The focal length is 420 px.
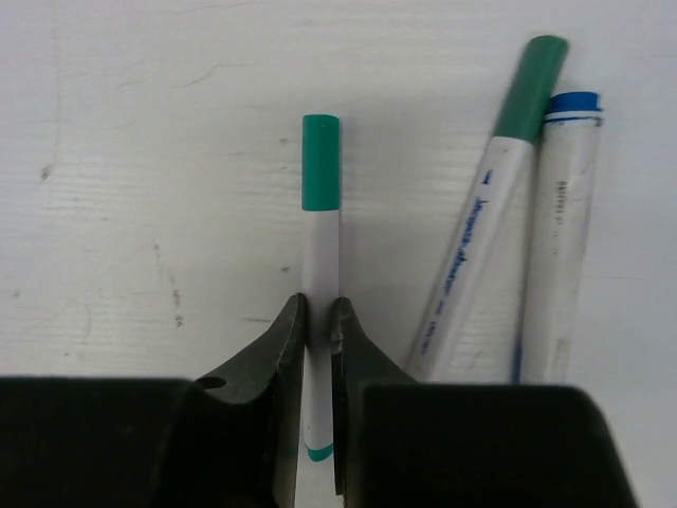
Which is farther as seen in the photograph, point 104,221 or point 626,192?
point 104,221

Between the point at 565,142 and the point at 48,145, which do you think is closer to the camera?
the point at 565,142

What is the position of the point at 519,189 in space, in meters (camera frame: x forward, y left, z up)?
(0.135, -0.059, 0.023)

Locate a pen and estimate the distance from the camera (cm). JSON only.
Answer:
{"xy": [319, 249], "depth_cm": 13.7}

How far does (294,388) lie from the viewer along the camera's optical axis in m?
0.106

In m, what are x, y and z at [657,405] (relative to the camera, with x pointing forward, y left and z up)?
(0.145, -0.113, -0.051)

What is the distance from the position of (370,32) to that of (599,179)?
87mm

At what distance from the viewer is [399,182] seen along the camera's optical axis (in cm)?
13.9

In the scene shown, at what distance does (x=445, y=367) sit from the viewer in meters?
0.144

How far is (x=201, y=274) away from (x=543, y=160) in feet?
0.404

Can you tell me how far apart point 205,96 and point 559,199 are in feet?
0.394

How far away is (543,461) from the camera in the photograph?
0.031 m

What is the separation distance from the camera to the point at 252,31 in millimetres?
135

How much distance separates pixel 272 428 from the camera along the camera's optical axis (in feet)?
0.241

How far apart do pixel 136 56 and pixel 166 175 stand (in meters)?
0.041

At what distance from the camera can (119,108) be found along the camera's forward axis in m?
0.145

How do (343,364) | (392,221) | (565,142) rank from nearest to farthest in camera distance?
1. (343,364)
2. (565,142)
3. (392,221)

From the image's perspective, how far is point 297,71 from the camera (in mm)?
136

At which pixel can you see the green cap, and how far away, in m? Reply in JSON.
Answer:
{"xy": [321, 162], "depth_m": 0.131}
